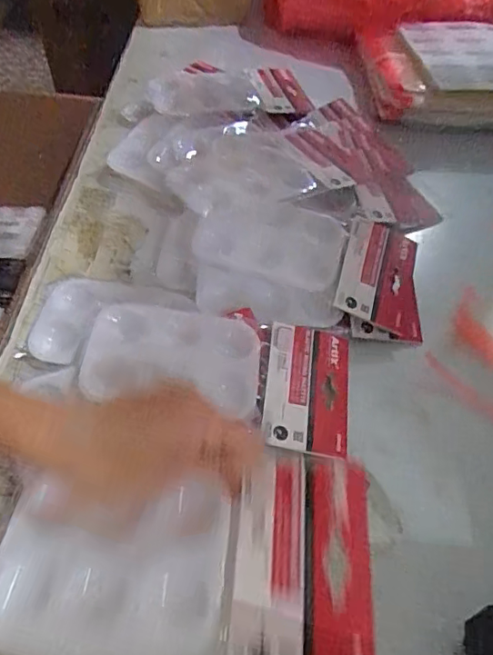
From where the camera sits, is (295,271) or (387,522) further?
(295,271)

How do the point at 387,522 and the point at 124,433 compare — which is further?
the point at 387,522

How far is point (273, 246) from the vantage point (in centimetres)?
44.1

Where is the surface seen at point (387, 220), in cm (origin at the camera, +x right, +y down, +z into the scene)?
(13.5, -10.3, 50.1)

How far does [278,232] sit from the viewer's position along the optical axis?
0.447 meters

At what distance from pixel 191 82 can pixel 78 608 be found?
1.869 ft

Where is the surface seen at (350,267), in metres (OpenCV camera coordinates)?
(0.088, -0.051, 0.442)

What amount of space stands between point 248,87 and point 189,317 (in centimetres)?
37.1

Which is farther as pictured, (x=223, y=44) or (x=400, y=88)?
(x=223, y=44)

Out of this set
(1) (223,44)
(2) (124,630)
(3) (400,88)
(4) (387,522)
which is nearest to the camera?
(2) (124,630)

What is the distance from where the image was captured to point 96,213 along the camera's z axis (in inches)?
20.42

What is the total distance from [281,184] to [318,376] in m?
0.183

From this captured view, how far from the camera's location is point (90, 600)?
25.8 cm

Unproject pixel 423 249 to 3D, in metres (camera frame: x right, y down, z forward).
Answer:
(0.179, -0.079, 0.529)

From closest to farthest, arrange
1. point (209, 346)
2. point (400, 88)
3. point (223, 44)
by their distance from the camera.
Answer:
point (209, 346) < point (400, 88) < point (223, 44)

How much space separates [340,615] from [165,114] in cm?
51.7

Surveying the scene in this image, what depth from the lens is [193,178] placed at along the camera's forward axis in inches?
18.60

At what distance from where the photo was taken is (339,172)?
0.501 meters

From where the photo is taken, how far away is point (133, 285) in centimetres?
44.2

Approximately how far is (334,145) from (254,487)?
1.305 ft

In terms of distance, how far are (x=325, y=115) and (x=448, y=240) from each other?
8.47 inches

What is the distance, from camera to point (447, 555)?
0.329m

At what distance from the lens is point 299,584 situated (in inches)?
9.62
